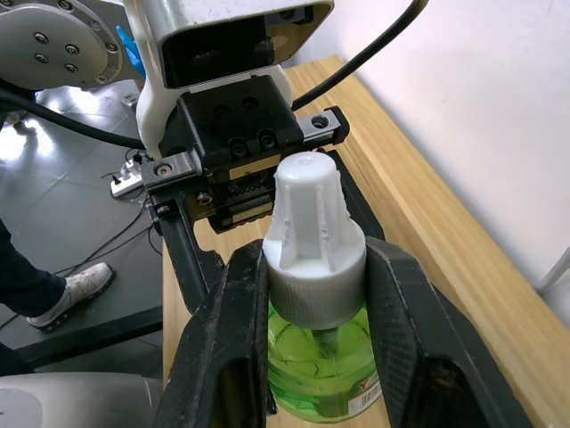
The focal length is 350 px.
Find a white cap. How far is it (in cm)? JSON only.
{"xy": [313, 244], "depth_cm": 8.0}
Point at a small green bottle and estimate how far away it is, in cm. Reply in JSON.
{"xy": [321, 374], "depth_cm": 9.6}
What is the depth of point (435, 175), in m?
0.39
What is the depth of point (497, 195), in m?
0.33
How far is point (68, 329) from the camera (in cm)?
102.9
